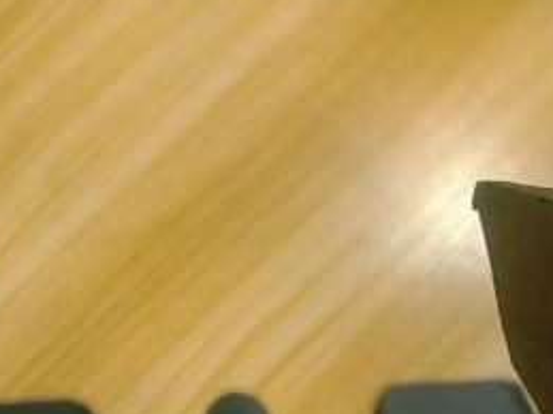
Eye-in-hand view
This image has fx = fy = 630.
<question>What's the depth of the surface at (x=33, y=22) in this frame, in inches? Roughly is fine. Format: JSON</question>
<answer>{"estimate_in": 13}</answer>
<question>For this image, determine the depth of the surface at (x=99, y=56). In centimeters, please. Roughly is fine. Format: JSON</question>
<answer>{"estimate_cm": 33}</answer>
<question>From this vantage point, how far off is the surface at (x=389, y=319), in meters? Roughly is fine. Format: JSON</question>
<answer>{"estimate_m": 0.30}</answer>
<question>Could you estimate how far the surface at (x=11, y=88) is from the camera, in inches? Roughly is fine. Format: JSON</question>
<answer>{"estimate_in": 13}</answer>
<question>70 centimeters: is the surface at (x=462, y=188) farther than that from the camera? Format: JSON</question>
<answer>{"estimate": false}</answer>
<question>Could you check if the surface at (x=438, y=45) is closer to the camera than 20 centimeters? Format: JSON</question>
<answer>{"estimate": false}</answer>
